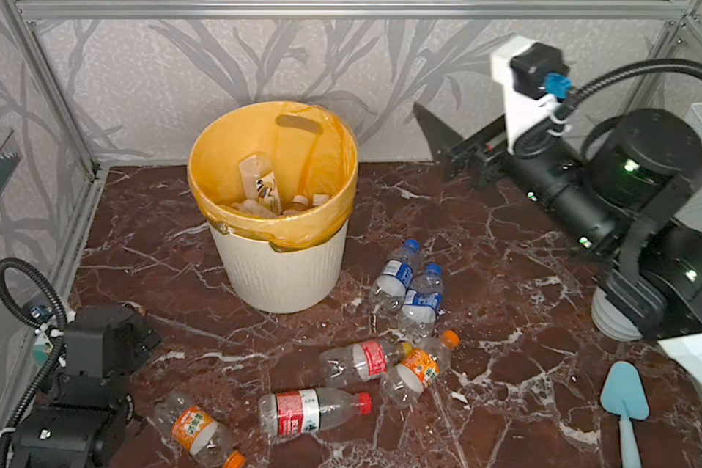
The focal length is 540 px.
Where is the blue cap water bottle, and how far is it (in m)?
(396, 277), 0.974 m
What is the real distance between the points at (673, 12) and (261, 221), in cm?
82.7
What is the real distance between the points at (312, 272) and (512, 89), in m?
0.538
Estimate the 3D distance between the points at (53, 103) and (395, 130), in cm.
71.9
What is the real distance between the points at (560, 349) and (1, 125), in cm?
106.5
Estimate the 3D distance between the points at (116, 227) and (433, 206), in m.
0.668
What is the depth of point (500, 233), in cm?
111.4
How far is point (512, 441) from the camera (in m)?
0.849
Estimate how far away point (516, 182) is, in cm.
48.1
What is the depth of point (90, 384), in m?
0.530
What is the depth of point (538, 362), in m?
0.927
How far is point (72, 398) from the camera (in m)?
0.533
